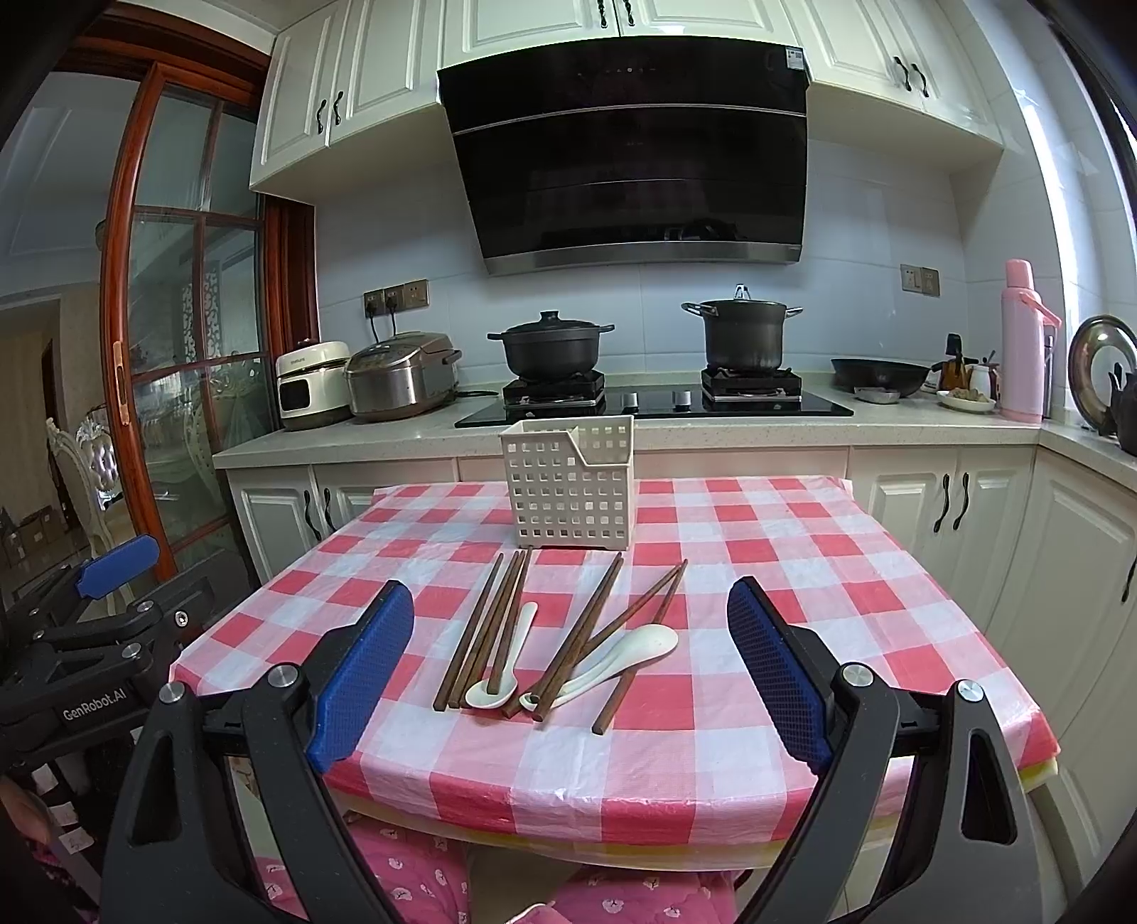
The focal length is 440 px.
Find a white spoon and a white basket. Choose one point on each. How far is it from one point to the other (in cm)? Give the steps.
White spoon: pixel (475, 697), depth ≈ 29.2 cm
White basket: pixel (570, 476), depth ≈ 50.1 cm
Gap in the image plane ≈ 17.7 cm
Depth gap = 50.1 - 29.2 = 20.9 cm
Distance = sqrt(gap in the image plane^2 + depth gap^2) = sqrt(17.7^2 + 20.9^2) = 27.4 cm
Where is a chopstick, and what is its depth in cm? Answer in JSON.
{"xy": [602, 723], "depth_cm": 26.6}
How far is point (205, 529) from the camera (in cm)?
105.3
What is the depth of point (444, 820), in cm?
22.7
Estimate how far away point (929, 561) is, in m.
0.73
